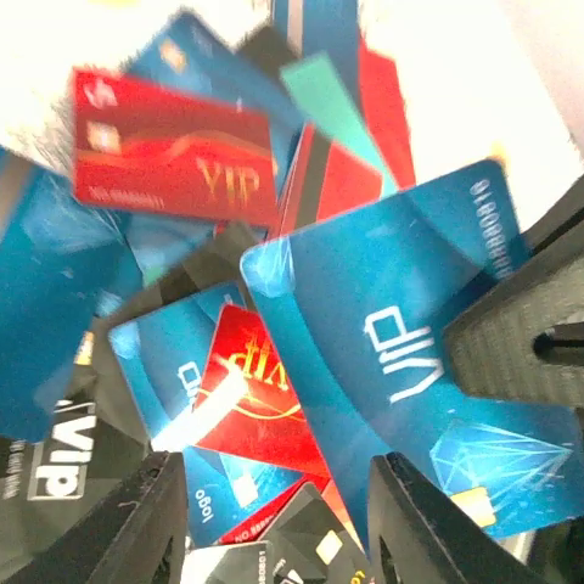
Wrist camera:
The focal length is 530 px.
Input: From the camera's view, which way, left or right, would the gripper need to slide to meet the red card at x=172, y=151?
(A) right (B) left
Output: (B)
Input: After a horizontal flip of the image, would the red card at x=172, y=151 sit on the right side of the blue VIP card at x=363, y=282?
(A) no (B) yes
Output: (B)
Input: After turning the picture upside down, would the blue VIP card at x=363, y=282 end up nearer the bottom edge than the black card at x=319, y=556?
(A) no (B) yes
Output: (B)
